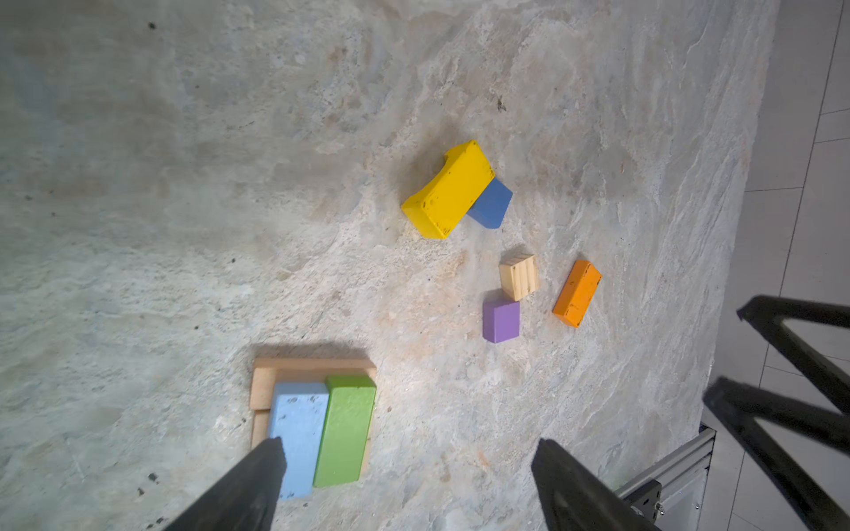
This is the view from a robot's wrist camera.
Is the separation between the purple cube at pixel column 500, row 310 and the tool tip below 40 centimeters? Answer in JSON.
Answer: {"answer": true}
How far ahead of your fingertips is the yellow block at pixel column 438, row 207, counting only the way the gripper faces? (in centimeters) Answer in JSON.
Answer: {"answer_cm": 12.8}
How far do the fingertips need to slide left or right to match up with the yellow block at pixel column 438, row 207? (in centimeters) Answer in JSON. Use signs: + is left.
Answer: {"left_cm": -2.1}
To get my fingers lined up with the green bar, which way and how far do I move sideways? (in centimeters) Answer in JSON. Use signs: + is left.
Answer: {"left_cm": 3.6}
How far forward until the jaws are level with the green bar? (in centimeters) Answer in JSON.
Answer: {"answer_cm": 6.6}
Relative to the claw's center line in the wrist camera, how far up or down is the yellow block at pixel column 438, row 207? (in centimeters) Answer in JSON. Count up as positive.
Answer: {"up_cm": 4.3}
